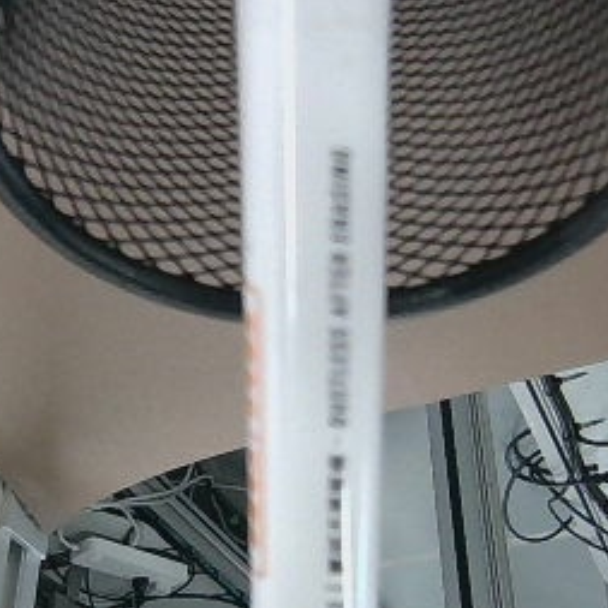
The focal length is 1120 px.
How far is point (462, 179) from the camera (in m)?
0.169
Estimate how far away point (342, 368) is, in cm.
10.6
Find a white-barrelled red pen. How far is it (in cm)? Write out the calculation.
Pixel: (313, 402)
Edge pixels: (248, 414), (383, 414)
Size in pixels = 383 - 248 = 135 px
Actual size ~ 1.3 cm
Distance = focal length * actual size / size in pixels = 1120 * 1.3 / 135 = 10.8 cm
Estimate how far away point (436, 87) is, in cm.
18.2
